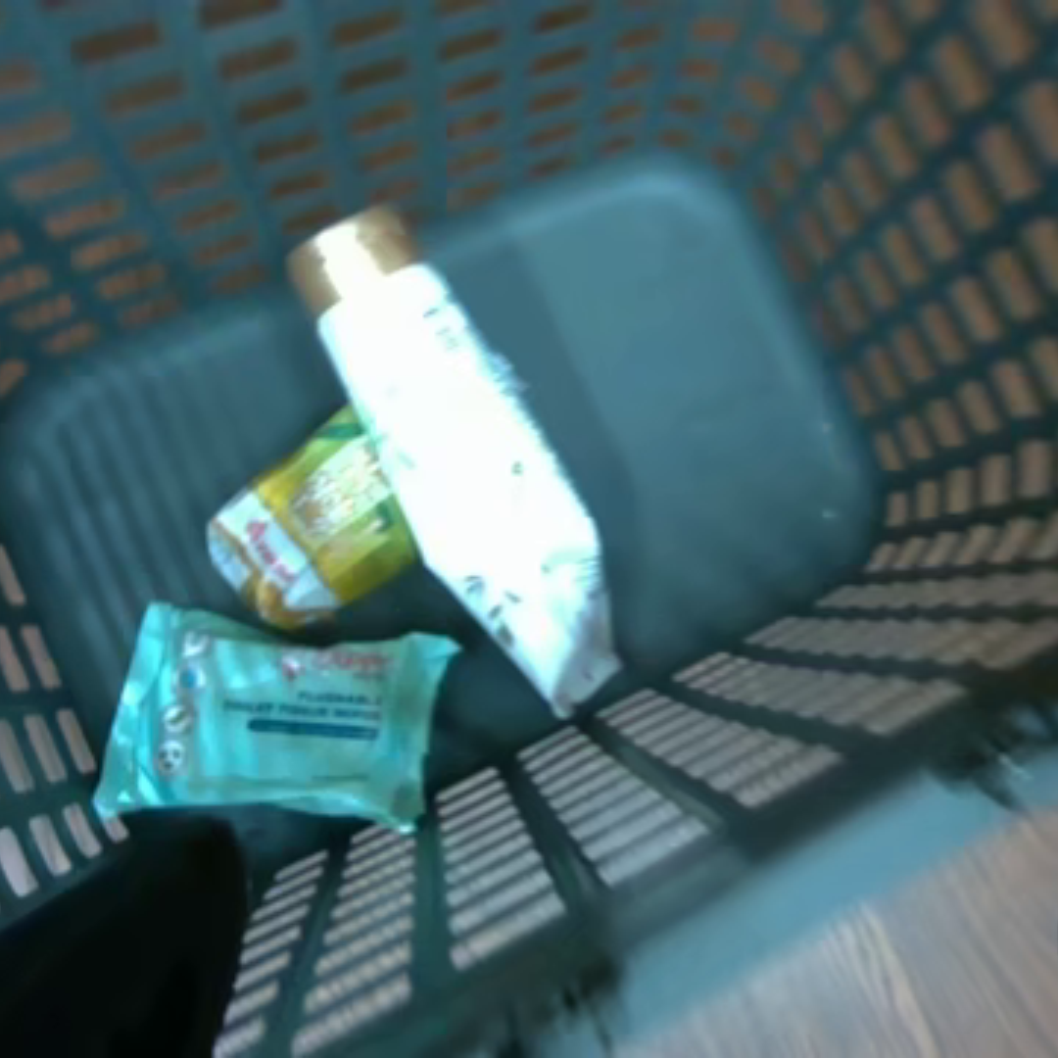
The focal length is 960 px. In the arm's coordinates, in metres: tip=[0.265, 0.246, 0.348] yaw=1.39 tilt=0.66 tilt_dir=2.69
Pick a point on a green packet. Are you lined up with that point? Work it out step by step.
Green packet: pixel (260, 721)
Where the gripper would land if lowered vertically: (476, 740)
Error right in the image ≈ -0.084 m
Error up in the image ≈ 0.008 m
Image right, in the arm's axes = (cos(yaw), sin(yaw)) = (cos(1.39), sin(1.39)) = (0.180, 0.984)
Image up, in the arm's axes = (-sin(yaw), cos(yaw)) = (-0.984, 0.180)
Move = error right × image right + error up × image up = -0.084 × (0.180, 0.984) + 0.008 × (-0.984, 0.180) = (-0.023, -0.081) m
New position = tip + move = (0.265, 0.246) + (-0.023, -0.081) = (0.242, 0.165) m
Length of the move = √((-0.023)² + (-0.081)²) = 0.084 m
Lined up (within 0.02 m)? 0.084 ≥ 0.02, so no
